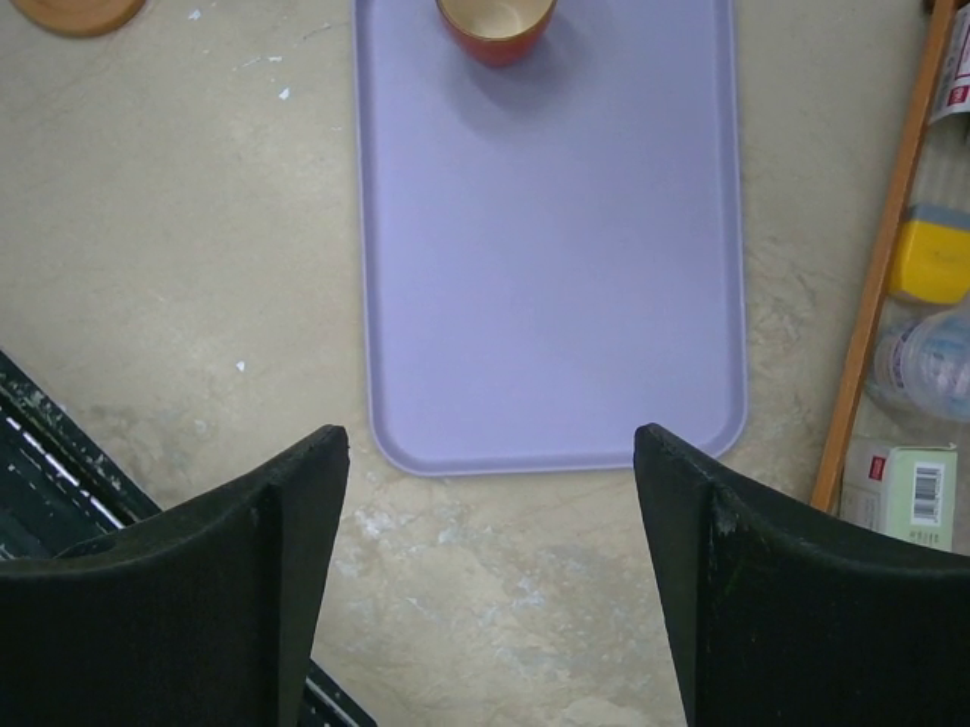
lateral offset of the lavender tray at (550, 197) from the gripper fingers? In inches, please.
right: 1.4 inches
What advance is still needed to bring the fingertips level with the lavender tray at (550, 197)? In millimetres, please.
221 millimetres
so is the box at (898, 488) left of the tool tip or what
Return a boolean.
false
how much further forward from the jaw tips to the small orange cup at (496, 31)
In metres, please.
0.239 metres
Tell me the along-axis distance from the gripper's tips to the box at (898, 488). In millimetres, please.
62 millimetres
